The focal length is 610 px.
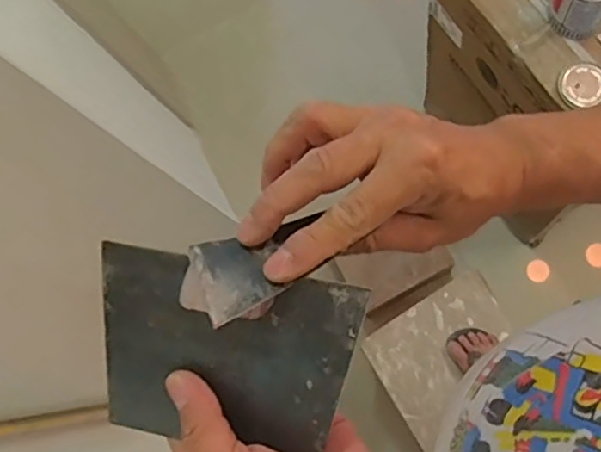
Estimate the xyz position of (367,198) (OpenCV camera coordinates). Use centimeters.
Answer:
(3.5, -1.4, 29.8)

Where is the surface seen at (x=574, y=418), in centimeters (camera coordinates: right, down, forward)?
(13.8, 9.7, 29.0)

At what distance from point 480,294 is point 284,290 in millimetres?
1094

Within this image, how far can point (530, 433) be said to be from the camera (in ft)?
1.014

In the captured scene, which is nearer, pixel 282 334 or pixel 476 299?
pixel 282 334

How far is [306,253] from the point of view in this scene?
298mm

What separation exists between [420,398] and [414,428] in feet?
0.209

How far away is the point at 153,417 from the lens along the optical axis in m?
0.347

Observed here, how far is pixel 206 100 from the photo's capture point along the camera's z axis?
2113 mm

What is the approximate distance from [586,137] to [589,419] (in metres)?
0.162

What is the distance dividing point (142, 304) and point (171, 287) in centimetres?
1.9

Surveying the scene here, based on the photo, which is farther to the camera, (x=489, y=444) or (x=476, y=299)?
(x=476, y=299)

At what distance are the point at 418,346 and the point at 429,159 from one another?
107.4 centimetres

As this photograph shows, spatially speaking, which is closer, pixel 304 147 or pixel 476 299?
pixel 304 147

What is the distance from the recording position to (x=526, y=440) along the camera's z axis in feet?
1.018

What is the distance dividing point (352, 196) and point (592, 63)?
3.051 ft

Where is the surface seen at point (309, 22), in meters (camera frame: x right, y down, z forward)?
(0.049, -0.689, 2.084)

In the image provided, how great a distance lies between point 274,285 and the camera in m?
0.303

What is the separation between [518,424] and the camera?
1.057 feet

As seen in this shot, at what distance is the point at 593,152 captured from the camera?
13.26 inches

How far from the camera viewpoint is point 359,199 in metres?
0.298
